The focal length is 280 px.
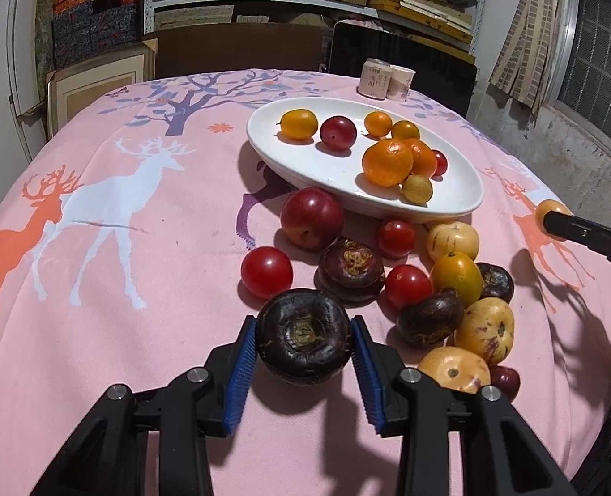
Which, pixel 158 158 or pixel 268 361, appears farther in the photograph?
pixel 158 158

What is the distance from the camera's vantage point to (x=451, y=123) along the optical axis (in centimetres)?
49.5

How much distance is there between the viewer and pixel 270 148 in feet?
0.839

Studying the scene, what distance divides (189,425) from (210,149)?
27.4cm

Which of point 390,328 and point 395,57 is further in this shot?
point 395,57

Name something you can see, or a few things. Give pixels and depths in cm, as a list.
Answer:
- pink tablecloth (128, 319): 12.9 cm
- large red plum (312, 218): 16.7 cm
- dark purple fruit (303, 341): 10.2 cm

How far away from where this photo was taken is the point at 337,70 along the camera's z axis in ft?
3.869

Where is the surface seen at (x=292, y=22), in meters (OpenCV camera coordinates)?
(-0.062, -1.182, 1.079)

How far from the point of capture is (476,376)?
0.323 ft

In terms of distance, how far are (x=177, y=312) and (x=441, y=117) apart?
626mm

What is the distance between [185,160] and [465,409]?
11.28 inches

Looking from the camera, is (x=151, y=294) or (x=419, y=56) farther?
(x=419, y=56)

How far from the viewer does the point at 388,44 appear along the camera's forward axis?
1105 millimetres

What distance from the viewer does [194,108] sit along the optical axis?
36.0 centimetres

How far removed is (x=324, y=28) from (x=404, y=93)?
0.953 meters

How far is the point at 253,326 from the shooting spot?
4.27 inches

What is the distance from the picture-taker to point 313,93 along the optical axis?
484 millimetres

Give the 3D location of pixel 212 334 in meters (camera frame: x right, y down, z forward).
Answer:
(-0.049, 0.046, 0.135)
